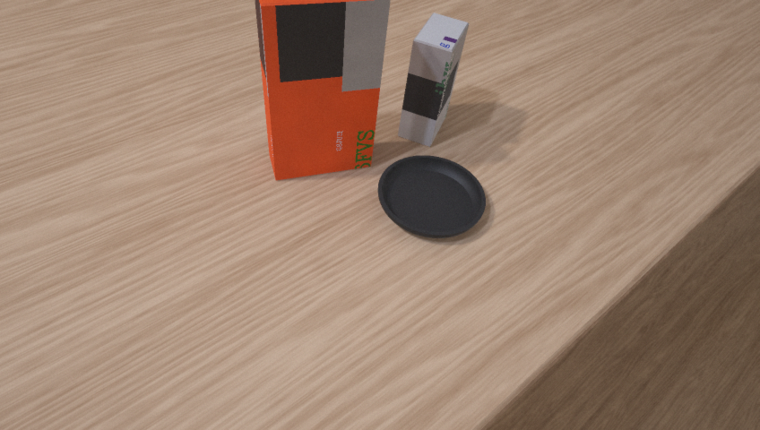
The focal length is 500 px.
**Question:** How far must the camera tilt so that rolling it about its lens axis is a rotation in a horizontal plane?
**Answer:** 41°

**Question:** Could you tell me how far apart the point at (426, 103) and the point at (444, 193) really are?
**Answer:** 0.053 m

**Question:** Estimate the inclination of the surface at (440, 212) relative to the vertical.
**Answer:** 90°

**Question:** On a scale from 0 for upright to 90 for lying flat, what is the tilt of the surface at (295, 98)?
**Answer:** 0°

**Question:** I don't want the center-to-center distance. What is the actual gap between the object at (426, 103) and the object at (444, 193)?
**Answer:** 0.017 m

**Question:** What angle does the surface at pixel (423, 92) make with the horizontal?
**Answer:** 90°

